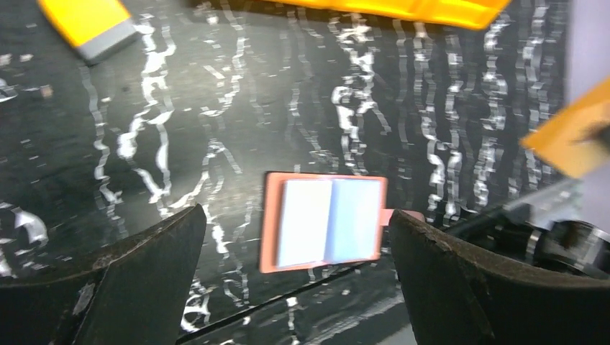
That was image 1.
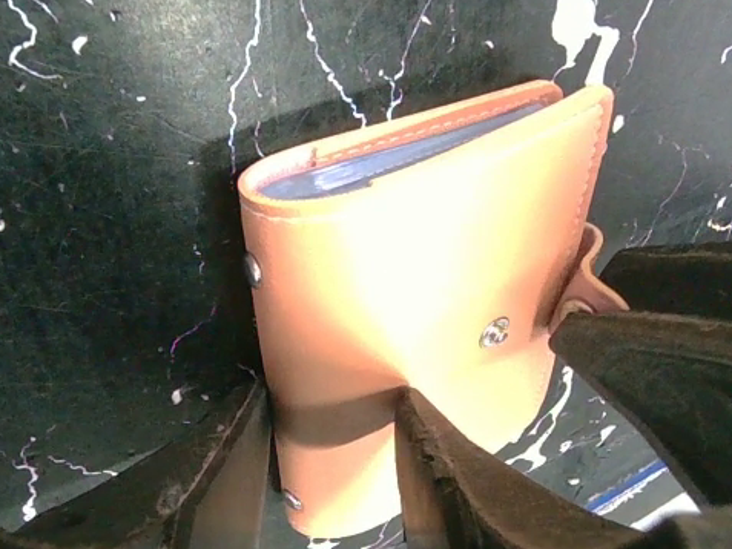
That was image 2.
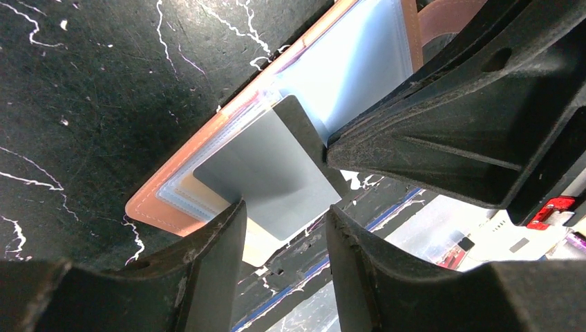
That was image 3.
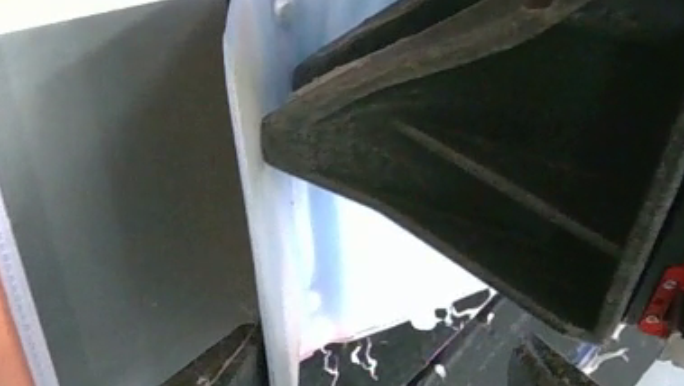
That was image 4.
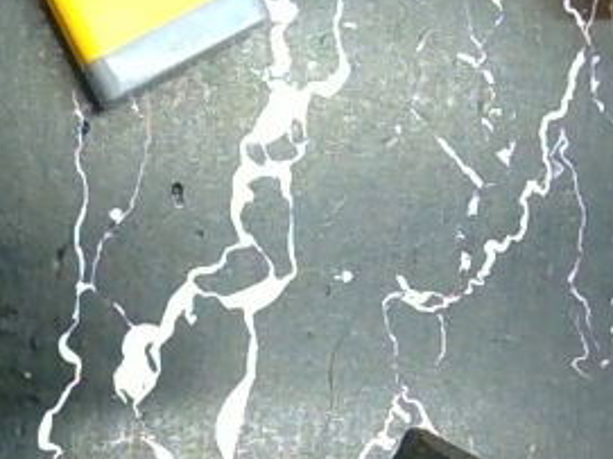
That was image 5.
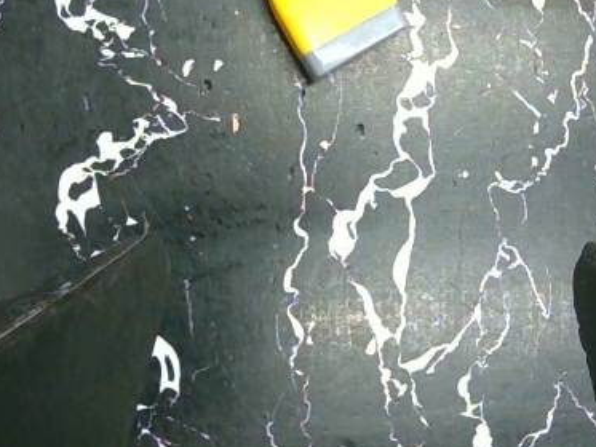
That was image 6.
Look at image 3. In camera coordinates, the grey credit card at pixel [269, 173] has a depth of 0.148 m.
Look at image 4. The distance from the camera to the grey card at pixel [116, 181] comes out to 0.161 m.
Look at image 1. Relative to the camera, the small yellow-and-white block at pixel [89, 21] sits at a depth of 0.212 m.
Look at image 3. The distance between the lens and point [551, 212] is 0.112 m.
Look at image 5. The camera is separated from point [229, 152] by 0.250 m.
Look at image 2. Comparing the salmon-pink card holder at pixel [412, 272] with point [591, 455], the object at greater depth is point [591, 455].
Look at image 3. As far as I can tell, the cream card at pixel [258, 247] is 0.191 m from the camera.
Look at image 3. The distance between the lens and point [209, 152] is 0.126 m.
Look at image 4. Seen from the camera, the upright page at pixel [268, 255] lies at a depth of 0.167 m.
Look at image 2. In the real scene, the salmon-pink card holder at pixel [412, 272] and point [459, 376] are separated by 0.040 m, point to point.
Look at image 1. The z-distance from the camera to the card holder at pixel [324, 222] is 0.341 m.
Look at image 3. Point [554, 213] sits 0.112 m from the camera.
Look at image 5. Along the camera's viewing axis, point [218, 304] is 0.250 m out.
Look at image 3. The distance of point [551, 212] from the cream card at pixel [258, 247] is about 0.147 m.
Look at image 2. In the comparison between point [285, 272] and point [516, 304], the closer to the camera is point [285, 272].
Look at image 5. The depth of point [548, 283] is 0.274 m.
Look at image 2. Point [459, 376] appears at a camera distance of 0.153 m.
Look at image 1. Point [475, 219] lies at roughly 0.491 m from the camera.
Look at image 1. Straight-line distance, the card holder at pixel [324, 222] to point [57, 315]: 0.292 m.
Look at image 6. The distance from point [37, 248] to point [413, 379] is 0.162 m.
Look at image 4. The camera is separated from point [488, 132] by 0.133 m.
